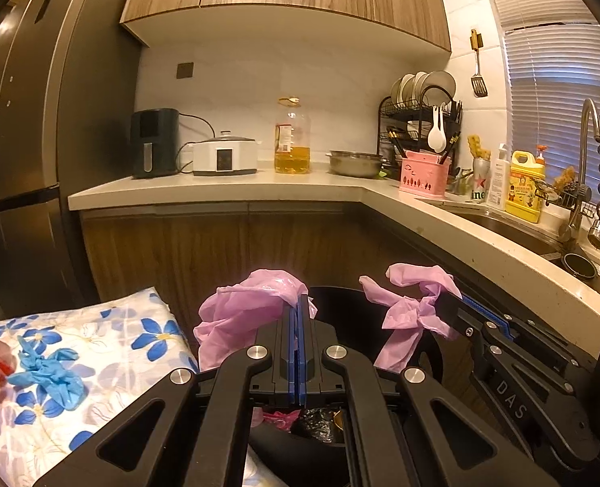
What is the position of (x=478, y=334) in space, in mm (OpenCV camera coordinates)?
(92, 47, 98)

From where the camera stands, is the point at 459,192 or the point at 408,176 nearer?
the point at 408,176

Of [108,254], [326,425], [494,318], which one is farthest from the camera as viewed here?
[108,254]

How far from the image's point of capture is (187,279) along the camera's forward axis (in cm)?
74.4

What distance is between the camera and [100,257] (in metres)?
0.657

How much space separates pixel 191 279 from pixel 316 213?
0.452 meters

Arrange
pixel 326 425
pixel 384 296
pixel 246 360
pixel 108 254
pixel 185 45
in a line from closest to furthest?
pixel 246 360 < pixel 384 296 < pixel 326 425 < pixel 108 254 < pixel 185 45

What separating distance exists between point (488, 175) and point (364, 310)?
0.825 metres

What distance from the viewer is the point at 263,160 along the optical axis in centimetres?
117.8

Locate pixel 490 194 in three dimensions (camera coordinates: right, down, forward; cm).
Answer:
(68.9, -17.7, 69.2)

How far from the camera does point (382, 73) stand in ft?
3.644

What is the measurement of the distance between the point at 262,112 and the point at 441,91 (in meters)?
0.867

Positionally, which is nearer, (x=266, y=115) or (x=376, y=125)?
(x=266, y=115)

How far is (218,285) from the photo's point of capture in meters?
0.772

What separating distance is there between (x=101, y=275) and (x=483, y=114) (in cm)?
161.2

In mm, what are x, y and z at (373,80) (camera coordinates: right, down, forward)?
(409, -899, 1120)

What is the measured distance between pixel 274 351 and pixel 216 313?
0.061m

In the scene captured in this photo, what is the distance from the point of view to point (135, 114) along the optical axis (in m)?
0.775

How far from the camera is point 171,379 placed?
6.3 cm

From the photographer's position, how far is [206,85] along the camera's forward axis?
98.8cm

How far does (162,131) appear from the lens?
33.58 inches

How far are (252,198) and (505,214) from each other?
32.62 inches

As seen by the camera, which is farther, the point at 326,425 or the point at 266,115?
the point at 266,115
